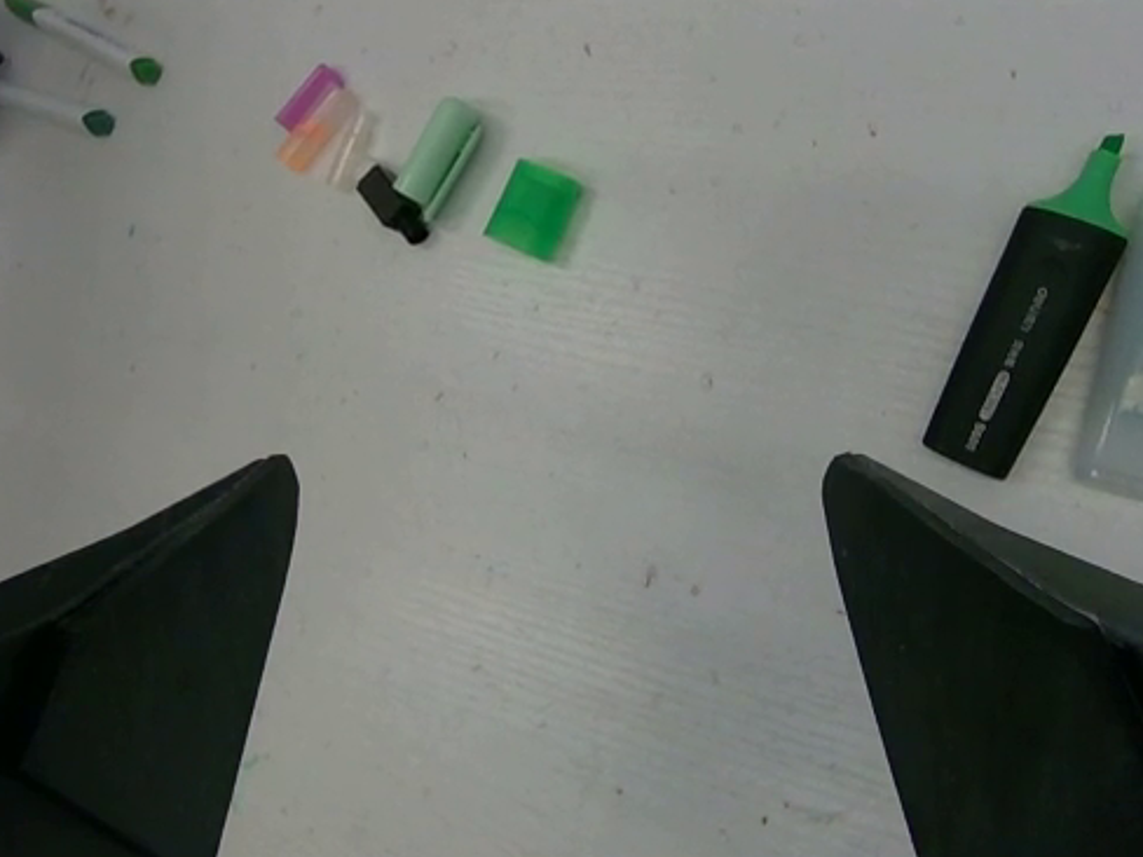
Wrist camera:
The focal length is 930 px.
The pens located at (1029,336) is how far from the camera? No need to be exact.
25 cm, roughly.
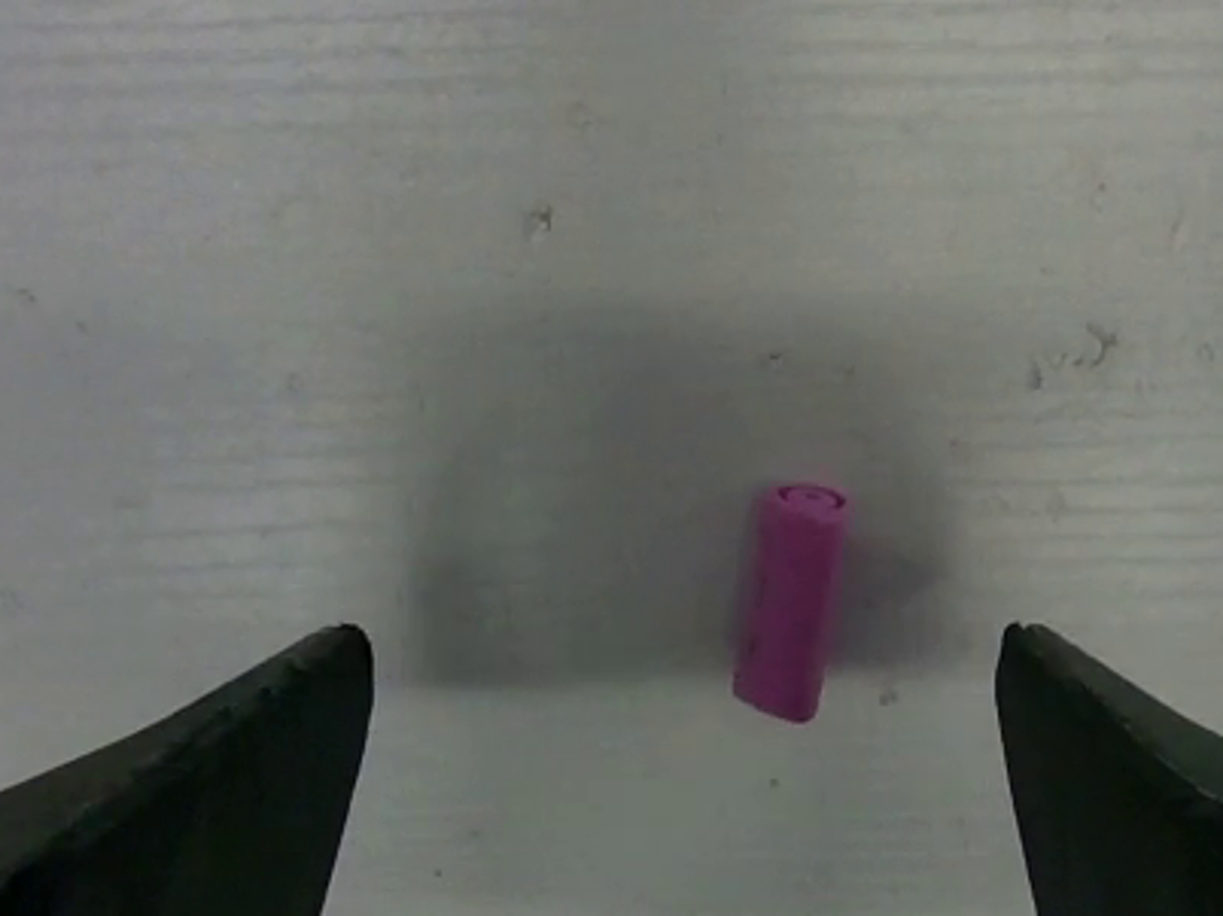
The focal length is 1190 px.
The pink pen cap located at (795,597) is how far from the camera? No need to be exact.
16 cm, roughly.
